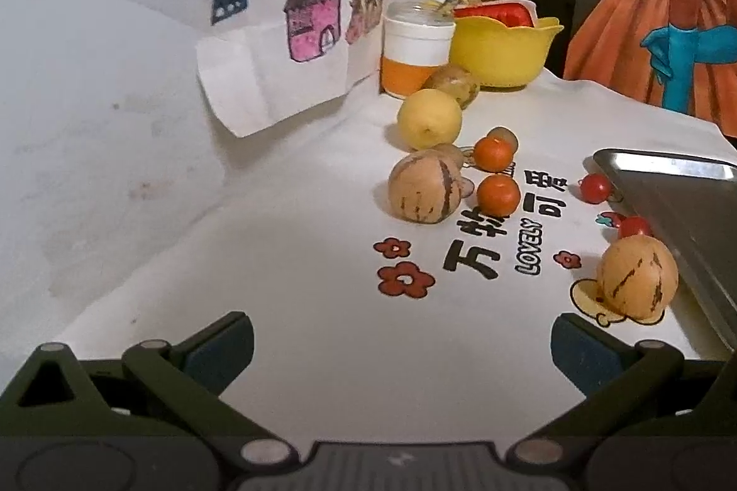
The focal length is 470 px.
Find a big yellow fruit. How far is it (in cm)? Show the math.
Position in the image: (427, 114)
Edge pixels: (397, 125), (461, 111)
Size in pixels = √((461 − 397)² + (125 − 111)²) = 66 px
Actual size ≈ 5.6 cm
Distance from the camera = focal length × actual size / size in pixels = 470 × 5.6 / 66 = 39.9 cm
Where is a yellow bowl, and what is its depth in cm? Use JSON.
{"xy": [500, 55], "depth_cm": 56.1}
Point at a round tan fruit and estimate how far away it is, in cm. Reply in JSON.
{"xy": [637, 271], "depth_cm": 21.8}
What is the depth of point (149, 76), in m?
0.21
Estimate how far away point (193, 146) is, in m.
0.26
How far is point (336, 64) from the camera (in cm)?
39.2
